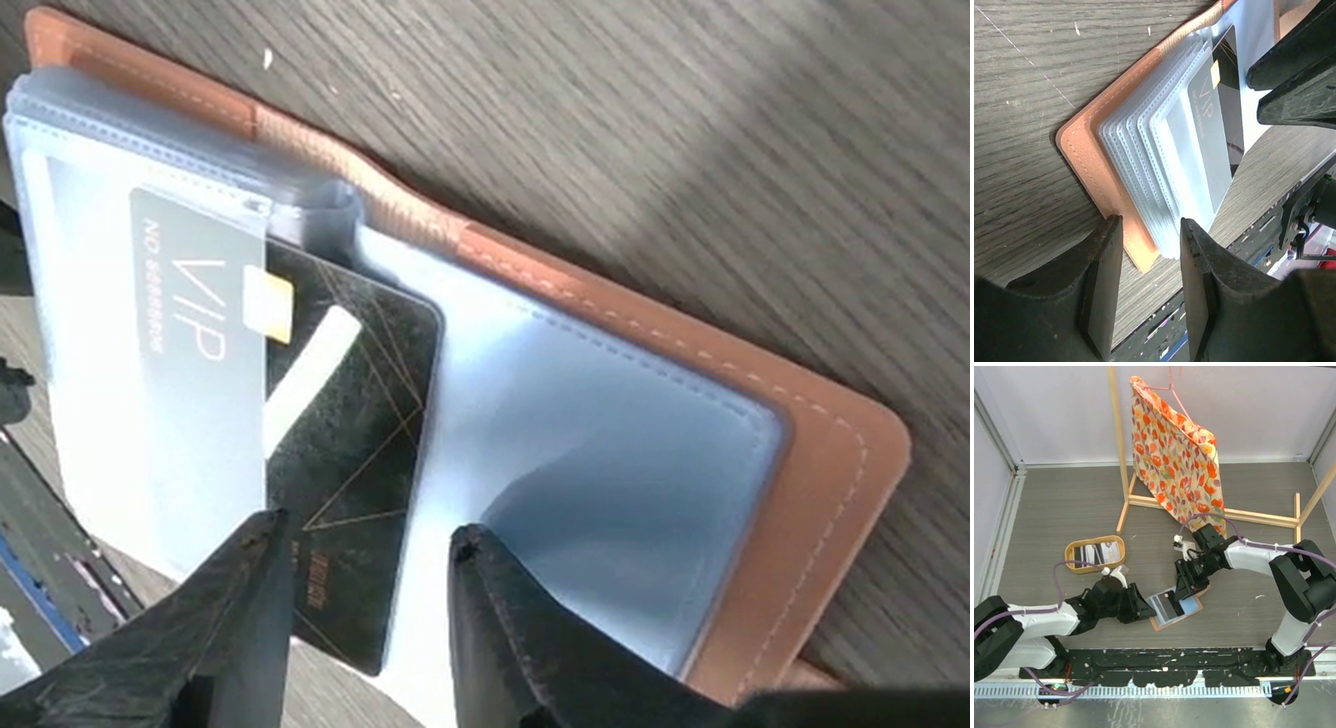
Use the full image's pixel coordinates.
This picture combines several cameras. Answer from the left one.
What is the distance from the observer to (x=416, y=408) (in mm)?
138

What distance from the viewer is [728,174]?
109mm

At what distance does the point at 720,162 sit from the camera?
0.358 feet

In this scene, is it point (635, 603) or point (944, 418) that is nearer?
point (944, 418)

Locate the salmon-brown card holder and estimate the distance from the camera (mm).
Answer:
[815, 477], 114 mm

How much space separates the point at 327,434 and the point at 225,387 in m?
0.020

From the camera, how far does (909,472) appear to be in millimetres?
111

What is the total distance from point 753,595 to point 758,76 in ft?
0.203

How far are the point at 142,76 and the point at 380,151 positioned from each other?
5.0 cm

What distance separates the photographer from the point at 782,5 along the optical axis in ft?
0.325

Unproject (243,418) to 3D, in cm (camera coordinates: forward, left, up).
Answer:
(15.6, 4.0, -0.9)

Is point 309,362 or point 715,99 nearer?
point 715,99

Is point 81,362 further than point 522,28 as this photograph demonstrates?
Yes

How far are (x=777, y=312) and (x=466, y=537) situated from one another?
0.163 ft

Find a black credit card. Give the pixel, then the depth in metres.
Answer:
(343, 433), 0.147 metres

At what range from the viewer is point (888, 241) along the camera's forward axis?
10.2 cm

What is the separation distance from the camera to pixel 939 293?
0.332 ft

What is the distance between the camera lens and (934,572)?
0.373ft

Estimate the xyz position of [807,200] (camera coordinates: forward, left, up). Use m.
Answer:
(0.105, -0.033, 0.017)
